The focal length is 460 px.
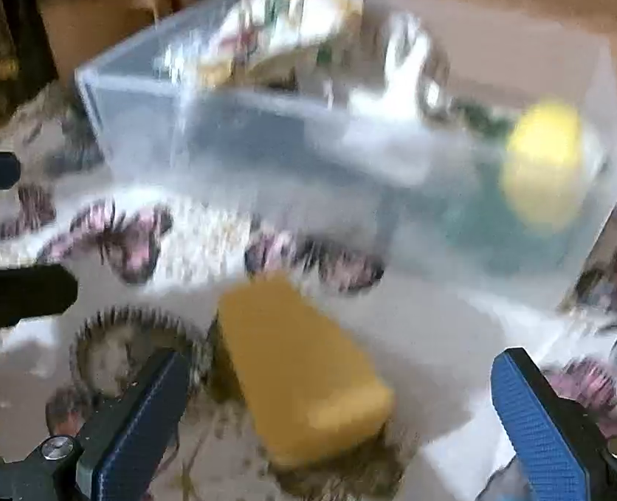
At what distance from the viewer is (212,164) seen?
205 millimetres

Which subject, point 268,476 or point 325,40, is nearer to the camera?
point 268,476

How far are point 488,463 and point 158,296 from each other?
0.485 feet

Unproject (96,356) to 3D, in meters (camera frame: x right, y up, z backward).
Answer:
(-0.089, -0.044, -0.172)

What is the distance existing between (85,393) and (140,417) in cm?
9.7

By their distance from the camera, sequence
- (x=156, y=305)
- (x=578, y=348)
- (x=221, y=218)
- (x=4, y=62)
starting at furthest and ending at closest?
1. (x=4, y=62)
2. (x=221, y=218)
3. (x=156, y=305)
4. (x=578, y=348)

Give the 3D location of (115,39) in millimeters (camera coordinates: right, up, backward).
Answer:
(-141, 150, -282)

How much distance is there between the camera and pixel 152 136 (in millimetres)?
211

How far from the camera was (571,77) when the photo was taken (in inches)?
9.03

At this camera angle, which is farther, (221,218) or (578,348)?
(221,218)

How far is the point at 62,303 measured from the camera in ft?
0.451

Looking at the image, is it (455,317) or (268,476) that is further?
(455,317)

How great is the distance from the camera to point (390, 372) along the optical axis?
0.522 ft

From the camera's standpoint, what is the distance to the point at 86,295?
196 millimetres

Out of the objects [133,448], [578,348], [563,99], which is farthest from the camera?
[563,99]

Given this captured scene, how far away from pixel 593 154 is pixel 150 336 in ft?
0.603

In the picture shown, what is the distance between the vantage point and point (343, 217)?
189 millimetres

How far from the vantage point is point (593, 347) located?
0.503 feet

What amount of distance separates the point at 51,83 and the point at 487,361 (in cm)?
37.7

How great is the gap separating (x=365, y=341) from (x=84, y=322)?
0.123 m

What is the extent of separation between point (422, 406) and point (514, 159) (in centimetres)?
8.8

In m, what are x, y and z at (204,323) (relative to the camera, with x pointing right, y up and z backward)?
(-0.043, -0.030, -0.181)

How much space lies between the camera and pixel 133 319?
0.606 ft
